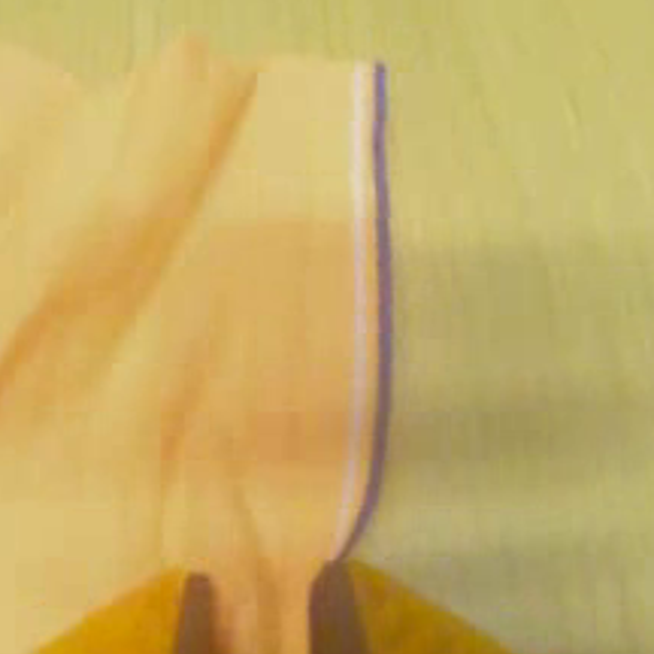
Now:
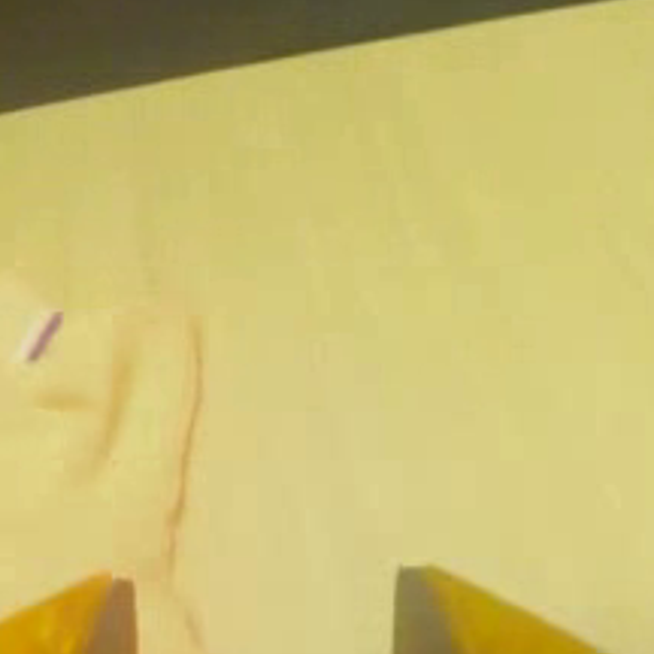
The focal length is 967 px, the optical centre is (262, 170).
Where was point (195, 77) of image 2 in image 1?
out of view
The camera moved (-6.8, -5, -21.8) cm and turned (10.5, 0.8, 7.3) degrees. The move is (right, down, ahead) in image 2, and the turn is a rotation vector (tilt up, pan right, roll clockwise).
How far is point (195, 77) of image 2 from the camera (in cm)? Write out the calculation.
In image 1: out of view, so can't triangulate
Depth: about 64.0 cm
